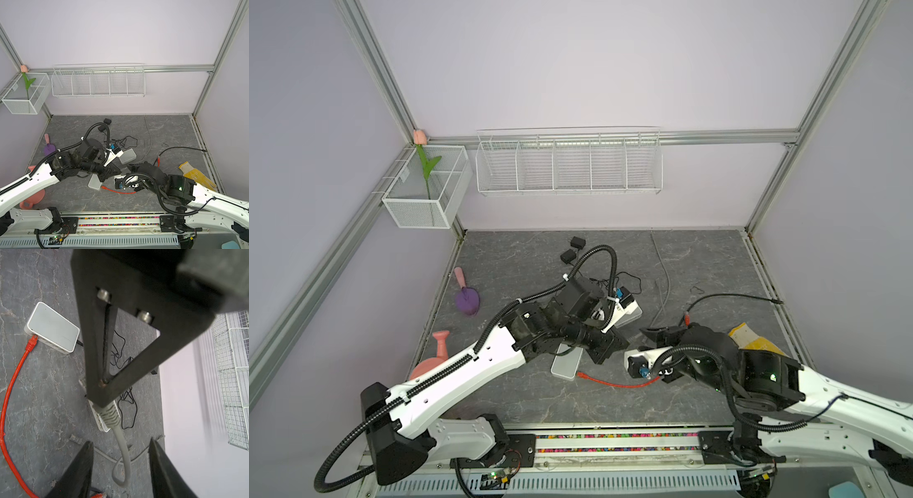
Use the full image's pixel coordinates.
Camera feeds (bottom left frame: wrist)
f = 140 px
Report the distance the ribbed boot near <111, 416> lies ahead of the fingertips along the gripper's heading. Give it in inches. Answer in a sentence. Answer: For the fingertips to be even with the ribbed boot near <111, 416>, the arm must advance 0.7 inches.
